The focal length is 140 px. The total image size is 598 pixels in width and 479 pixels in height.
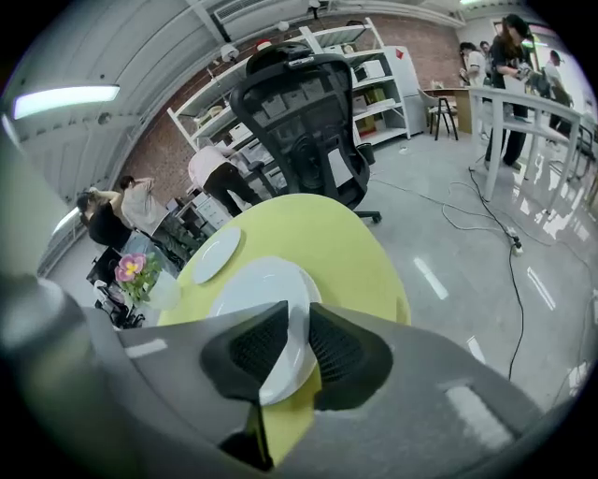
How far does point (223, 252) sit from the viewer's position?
0.27 m

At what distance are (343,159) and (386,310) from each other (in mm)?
623

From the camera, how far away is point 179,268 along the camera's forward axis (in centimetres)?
217.9

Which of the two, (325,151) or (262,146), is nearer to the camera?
(325,151)

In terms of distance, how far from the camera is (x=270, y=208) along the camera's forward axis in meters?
0.33

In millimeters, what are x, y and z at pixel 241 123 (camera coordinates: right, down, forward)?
(-708, -1362, 1406)

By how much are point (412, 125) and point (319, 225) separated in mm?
2817

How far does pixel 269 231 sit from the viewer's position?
9.99 inches

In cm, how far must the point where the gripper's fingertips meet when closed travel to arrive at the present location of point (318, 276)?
4.8

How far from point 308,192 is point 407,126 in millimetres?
2366

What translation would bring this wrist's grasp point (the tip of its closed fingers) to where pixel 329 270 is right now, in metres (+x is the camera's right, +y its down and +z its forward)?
(0.039, -0.015, 0.038)

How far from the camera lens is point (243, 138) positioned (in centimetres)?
151.9

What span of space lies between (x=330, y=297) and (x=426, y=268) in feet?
2.67

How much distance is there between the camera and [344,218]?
18.9 centimetres

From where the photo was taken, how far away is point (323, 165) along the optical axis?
551 mm

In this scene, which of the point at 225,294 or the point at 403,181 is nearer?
the point at 225,294

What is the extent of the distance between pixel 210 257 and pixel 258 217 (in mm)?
143

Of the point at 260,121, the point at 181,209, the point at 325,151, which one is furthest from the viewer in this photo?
the point at 181,209

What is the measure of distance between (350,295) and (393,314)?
1.60 inches

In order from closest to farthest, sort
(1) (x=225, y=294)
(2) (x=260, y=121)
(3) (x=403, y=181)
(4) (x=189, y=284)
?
(1) (x=225, y=294)
(4) (x=189, y=284)
(2) (x=260, y=121)
(3) (x=403, y=181)

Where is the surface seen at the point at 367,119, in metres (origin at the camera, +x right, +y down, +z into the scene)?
(1.169, -1.970, 1.875)

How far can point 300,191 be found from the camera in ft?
2.10

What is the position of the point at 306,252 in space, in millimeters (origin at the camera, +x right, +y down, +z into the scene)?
(10, 22, 177)

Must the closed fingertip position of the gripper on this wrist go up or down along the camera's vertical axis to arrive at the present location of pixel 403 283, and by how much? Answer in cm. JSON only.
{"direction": "down", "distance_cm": 20.3}

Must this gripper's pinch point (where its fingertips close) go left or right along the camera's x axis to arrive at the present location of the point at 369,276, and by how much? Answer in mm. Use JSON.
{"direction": "right", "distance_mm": 74}

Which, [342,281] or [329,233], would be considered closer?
[342,281]

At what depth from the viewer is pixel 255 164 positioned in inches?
28.27
